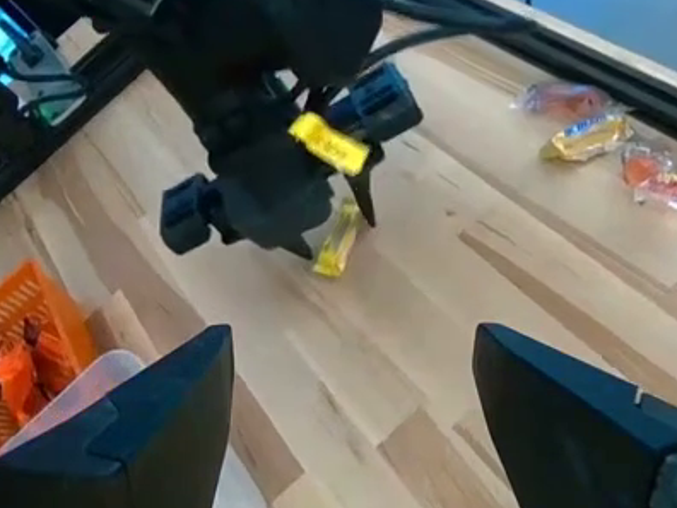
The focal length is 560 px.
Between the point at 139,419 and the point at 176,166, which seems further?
the point at 176,166

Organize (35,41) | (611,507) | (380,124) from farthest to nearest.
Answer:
(35,41) → (380,124) → (611,507)

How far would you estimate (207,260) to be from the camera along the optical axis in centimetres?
45.3

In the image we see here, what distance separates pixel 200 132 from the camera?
31.0cm

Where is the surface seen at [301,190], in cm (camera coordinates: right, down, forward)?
(-1.9, -3.3, 28.9)

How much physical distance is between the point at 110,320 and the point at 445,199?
292mm

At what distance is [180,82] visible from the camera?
0.938 ft

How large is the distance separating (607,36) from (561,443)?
159.3 centimetres

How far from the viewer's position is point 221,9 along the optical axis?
0.782 feet

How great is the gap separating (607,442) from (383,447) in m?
0.29

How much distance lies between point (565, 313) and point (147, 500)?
0.32 metres

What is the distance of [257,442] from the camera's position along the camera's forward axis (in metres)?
0.37

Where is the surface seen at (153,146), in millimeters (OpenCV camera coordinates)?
(-184, -106, 541)

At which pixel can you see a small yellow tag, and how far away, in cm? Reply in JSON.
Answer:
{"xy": [330, 142], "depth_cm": 30.9}

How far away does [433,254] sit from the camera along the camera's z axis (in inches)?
15.26

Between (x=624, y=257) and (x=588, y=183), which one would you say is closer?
(x=624, y=257)

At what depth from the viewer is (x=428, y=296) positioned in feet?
1.23

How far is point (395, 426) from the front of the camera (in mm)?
345
